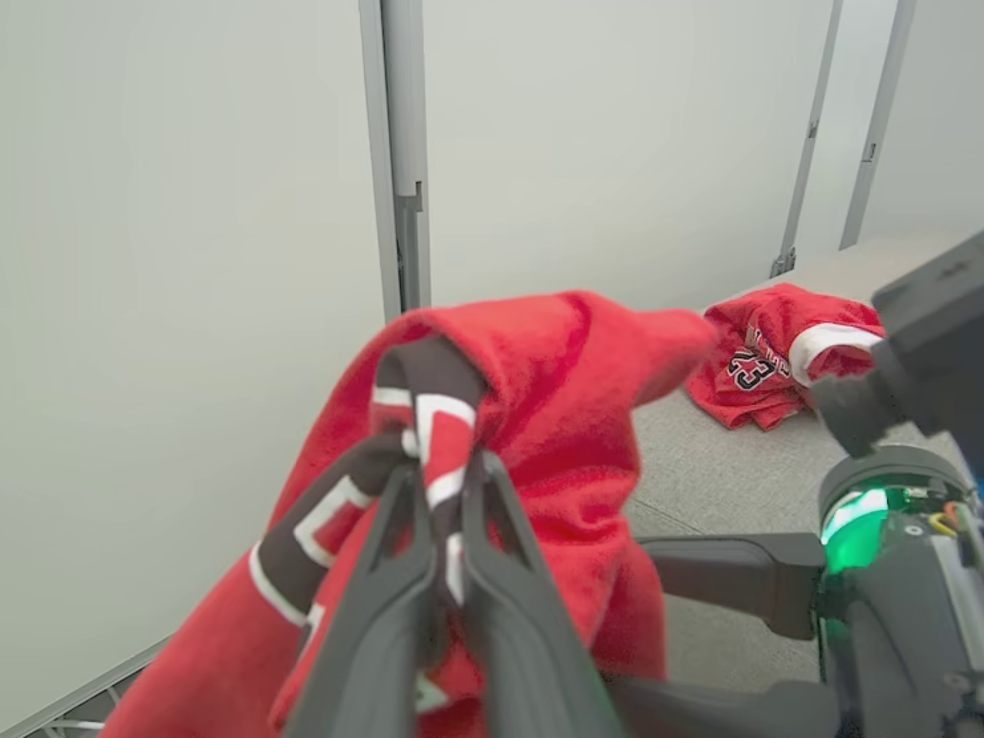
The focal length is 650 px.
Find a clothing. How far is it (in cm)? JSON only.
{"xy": [800, 335], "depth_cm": 47.4}
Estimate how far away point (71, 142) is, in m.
0.490
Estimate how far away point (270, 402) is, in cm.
69.8
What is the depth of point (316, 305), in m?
0.697
